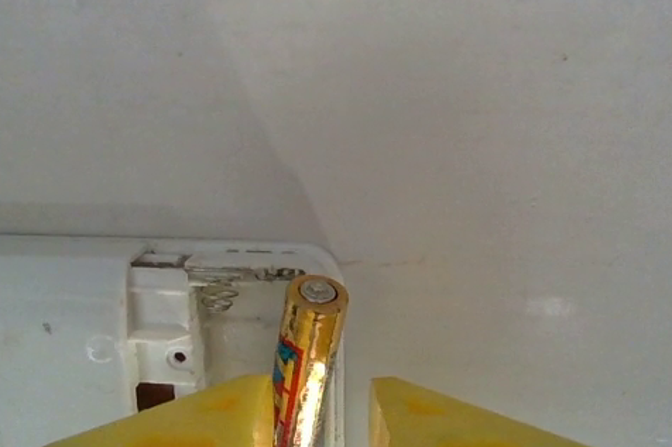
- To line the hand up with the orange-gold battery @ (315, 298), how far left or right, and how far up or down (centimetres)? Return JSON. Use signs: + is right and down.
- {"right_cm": -0.1, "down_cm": -1.7}
